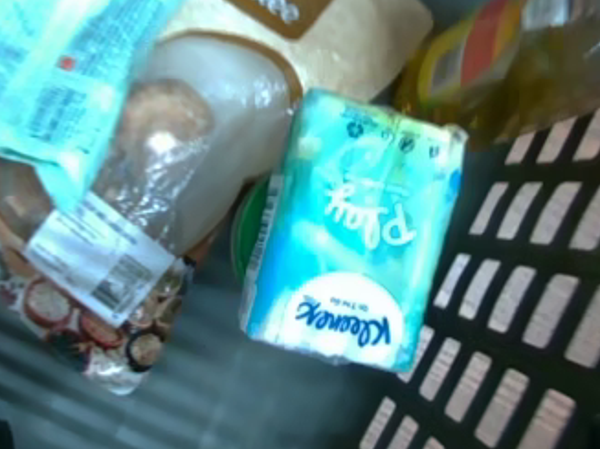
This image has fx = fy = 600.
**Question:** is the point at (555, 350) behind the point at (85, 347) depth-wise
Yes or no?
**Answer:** No.

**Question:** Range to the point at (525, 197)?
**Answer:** 248 millimetres.

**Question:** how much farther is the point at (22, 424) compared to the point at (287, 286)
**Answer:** 95 millimetres.

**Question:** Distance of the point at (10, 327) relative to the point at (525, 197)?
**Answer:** 232 millimetres.

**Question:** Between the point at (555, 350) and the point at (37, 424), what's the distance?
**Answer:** 220 millimetres.

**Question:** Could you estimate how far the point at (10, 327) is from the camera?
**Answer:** 264 millimetres.

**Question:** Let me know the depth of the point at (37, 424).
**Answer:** 266 millimetres.

